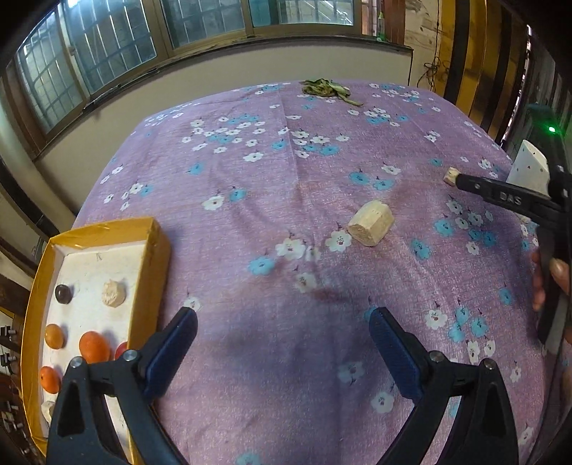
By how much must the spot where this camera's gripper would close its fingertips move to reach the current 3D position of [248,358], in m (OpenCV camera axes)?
(-0.025, 0.050, 0.020)

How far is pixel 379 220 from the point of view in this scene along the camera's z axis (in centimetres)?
17.2

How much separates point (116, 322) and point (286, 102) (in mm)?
464

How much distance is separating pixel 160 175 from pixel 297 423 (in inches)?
13.88

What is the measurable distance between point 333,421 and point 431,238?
0.619 ft

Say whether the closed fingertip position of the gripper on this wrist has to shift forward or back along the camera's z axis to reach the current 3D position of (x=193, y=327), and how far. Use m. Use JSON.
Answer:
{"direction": "back", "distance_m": 0.031}

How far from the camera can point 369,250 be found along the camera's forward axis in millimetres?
188

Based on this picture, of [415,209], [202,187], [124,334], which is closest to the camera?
[124,334]

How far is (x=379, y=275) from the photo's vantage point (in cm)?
17.3

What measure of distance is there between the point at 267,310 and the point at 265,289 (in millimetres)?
18

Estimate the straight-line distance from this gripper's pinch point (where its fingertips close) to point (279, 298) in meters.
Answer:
0.044

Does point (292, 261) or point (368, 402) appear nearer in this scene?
point (368, 402)

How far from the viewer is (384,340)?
0.088m

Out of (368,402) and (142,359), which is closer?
(142,359)

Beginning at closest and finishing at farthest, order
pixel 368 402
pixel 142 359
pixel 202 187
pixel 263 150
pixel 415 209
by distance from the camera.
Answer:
pixel 142 359 → pixel 368 402 → pixel 415 209 → pixel 202 187 → pixel 263 150

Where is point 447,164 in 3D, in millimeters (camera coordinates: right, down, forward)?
(253, -126, 249)

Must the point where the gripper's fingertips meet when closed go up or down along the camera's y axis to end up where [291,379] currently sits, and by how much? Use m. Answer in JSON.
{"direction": "down", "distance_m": 0.062}

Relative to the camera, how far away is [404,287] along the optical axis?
0.540 feet

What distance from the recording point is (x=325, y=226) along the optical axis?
204 millimetres

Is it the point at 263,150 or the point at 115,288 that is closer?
the point at 115,288

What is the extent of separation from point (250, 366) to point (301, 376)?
0.038 m

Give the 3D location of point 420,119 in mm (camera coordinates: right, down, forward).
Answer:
(282, -258, 327)

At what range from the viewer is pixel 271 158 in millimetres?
272

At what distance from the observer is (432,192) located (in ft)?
0.719

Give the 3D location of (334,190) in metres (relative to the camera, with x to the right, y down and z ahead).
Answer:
(0.056, -0.060, 0.227)

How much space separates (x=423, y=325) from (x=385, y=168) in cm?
19.2

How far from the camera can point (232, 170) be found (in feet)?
0.883
